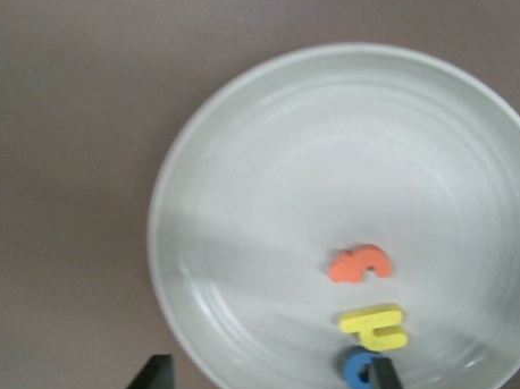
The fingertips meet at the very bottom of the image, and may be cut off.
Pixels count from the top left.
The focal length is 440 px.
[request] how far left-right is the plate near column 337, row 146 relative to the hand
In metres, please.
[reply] right 0.028 m
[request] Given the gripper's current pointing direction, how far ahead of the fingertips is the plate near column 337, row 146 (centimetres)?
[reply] 6.5 cm
